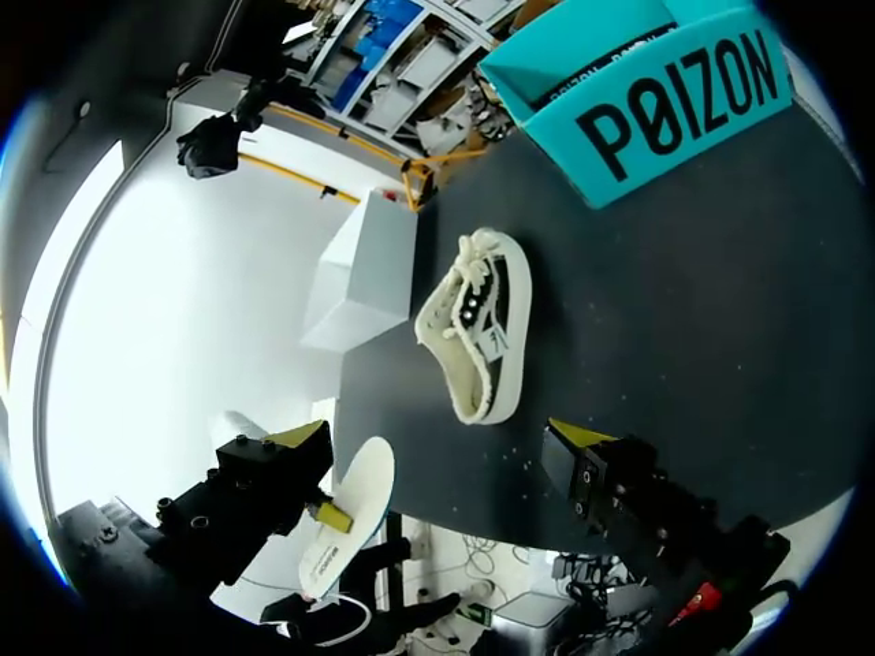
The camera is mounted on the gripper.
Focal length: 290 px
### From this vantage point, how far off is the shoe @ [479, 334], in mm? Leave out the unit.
315

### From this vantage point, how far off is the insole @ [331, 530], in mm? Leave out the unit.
263

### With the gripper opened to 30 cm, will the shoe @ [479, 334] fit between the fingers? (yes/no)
Yes.

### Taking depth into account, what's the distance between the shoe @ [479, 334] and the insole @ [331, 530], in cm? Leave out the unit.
29.7

